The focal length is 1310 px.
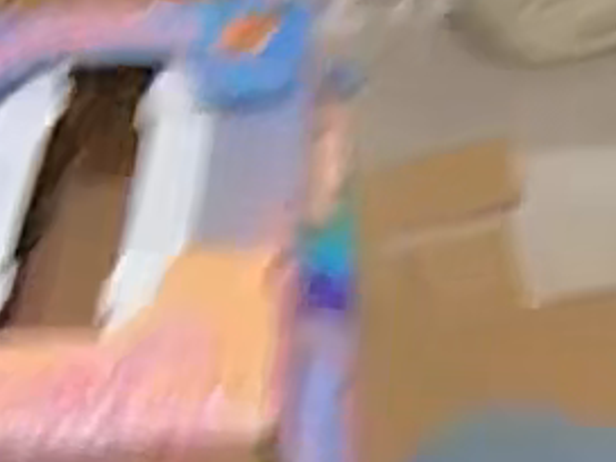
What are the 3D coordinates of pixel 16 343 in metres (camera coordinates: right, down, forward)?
(-0.149, 0.058, 0.682)

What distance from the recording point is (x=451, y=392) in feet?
3.33

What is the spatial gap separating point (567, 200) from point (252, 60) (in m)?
0.27

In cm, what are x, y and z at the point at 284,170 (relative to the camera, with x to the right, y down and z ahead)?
(-1.6, -4.0, 89.9)

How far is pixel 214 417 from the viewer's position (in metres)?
0.64

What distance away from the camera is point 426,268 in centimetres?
98.6

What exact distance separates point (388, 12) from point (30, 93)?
51.1 cm

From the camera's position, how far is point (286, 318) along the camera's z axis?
2.429 ft

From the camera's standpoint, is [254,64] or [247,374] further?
[254,64]

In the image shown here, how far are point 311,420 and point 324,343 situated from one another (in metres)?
0.08

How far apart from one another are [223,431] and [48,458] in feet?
0.28

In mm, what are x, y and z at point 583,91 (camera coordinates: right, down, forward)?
(249, -126, 1194)

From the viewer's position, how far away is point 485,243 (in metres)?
0.99

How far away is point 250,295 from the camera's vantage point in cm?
72.8

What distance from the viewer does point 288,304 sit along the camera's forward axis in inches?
29.80

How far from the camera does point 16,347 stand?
0.68 meters

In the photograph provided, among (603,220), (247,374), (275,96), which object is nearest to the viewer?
(247,374)

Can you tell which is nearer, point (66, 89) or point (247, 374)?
point (247, 374)

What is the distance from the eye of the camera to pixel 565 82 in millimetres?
1196

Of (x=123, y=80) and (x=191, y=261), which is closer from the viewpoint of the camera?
(x=191, y=261)

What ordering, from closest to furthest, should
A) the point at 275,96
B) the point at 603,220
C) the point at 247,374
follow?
the point at 247,374 → the point at 275,96 → the point at 603,220

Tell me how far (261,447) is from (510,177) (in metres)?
0.41
